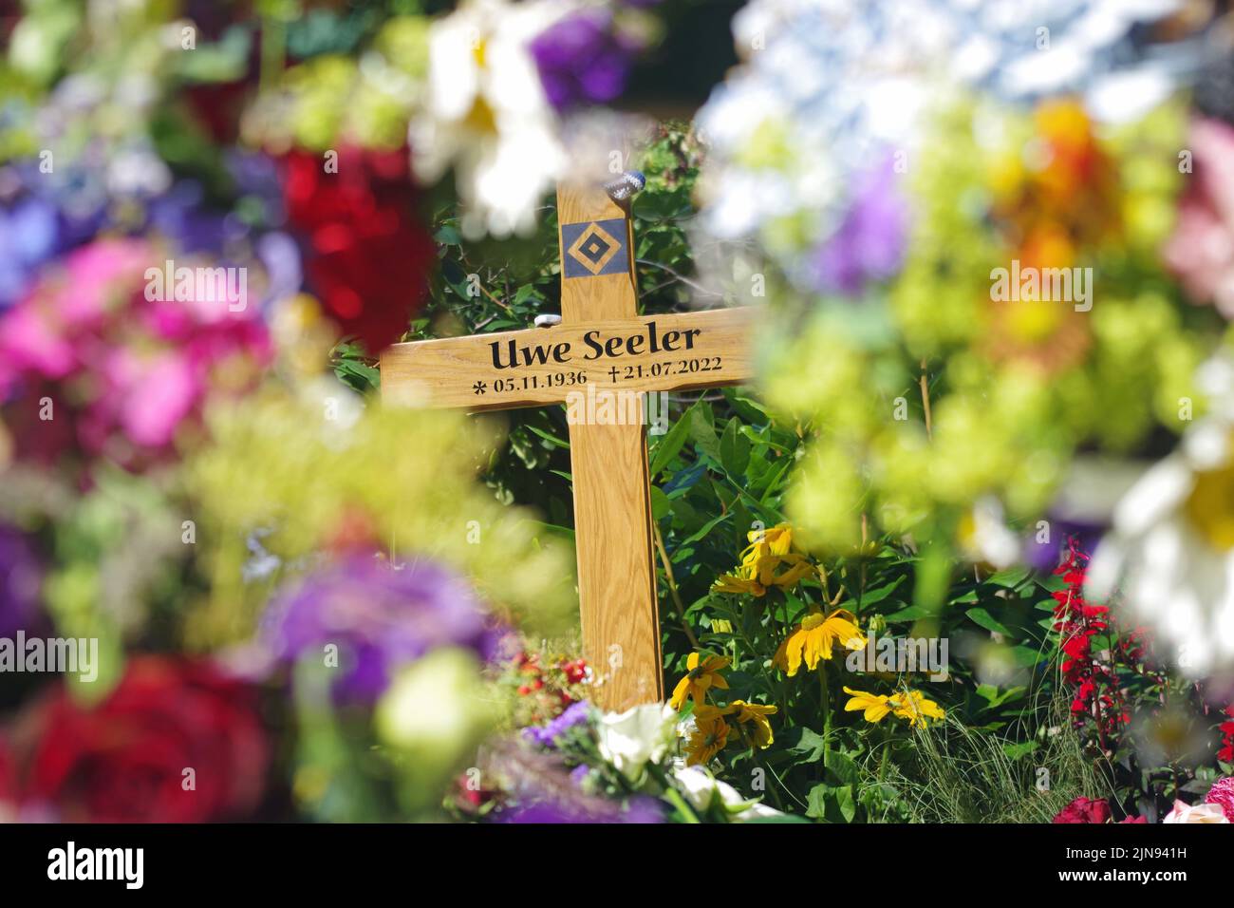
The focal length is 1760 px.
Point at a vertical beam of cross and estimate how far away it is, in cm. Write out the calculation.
Location: (608, 469)
Edge pixels: (590, 188), (627, 707)
Size in pixels = sqrt((627 - 590)^2 + (707 - 188)^2) = 520 px
True size ≈ 74.5 cm
Distance from the camera = focal length * true size / size in pixels = 1760 * 74.5 / 520 = 252.2 cm
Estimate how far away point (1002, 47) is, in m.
1.643
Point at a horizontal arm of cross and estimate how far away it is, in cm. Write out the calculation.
Location: (574, 360)
Edge pixels: (382, 378), (748, 345)
Size in pixels = sqrt((748 - 382)^2 + (378 - 345)^2) = 367 px
True size ≈ 53.4 cm
Distance from the camera = focal length * true size / size in pixels = 1760 * 53.4 / 367 = 256.1 cm
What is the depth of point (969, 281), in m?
1.643
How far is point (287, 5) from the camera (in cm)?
176.9
